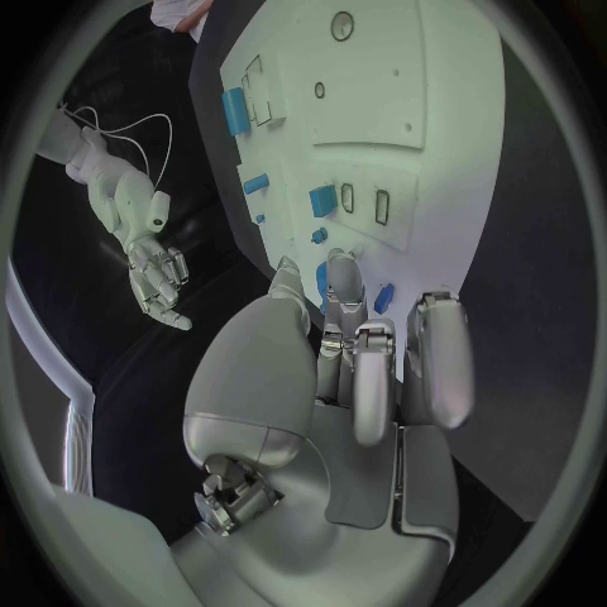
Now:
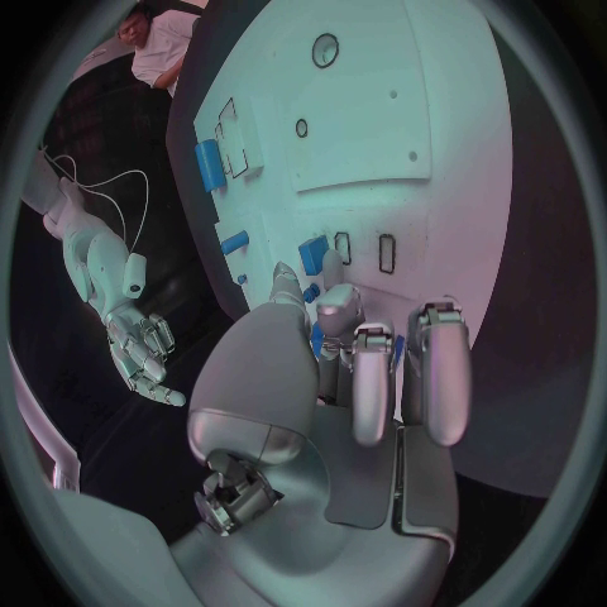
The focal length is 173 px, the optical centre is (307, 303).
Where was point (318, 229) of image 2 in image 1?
[328, 179]
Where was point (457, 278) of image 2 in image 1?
[442, 241]
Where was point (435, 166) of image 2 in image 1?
[428, 139]
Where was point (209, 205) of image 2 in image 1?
[233, 148]
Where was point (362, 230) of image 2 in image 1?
[364, 184]
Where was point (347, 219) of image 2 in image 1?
[352, 173]
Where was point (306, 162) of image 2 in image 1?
[321, 120]
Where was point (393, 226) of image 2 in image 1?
[389, 185]
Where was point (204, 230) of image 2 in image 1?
[226, 172]
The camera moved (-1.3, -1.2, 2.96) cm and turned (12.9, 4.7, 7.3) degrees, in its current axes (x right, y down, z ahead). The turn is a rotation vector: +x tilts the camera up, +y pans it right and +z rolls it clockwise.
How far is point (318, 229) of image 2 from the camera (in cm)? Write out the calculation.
In image 1: (328, 179)
Lens distortion: too large to triangulate
Depth by eye ≈ 15.0 cm
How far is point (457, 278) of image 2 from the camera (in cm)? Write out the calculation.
In image 1: (442, 241)
Lens distortion: too large to triangulate
Depth by eye ≈ 9.3 cm
